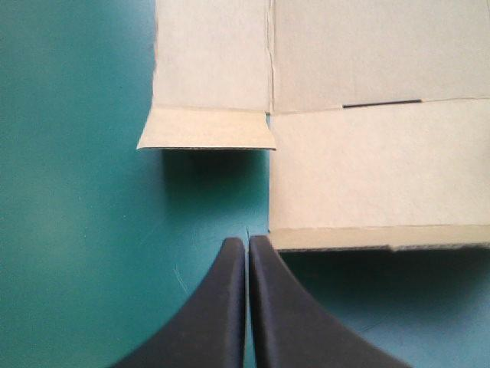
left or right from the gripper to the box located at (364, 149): Right
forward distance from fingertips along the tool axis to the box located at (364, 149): 18 cm
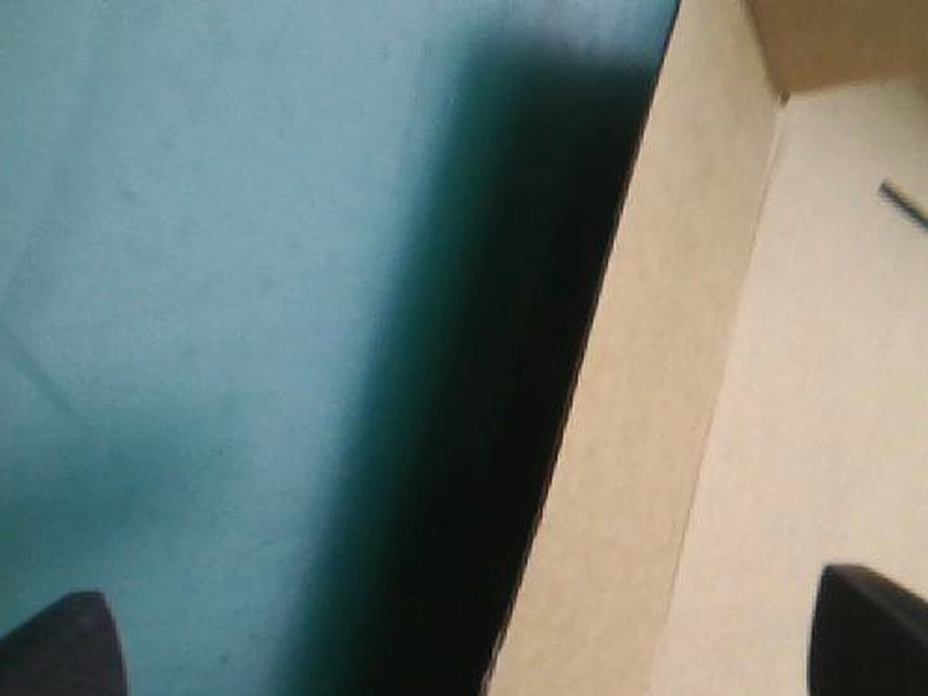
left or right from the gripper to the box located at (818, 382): Right
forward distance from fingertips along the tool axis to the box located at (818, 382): 19 cm
